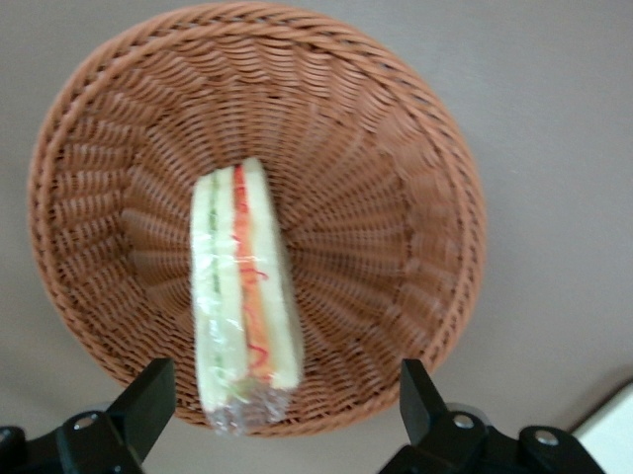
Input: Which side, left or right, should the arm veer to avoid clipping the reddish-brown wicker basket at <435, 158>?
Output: left
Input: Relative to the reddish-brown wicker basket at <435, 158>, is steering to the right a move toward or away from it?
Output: toward
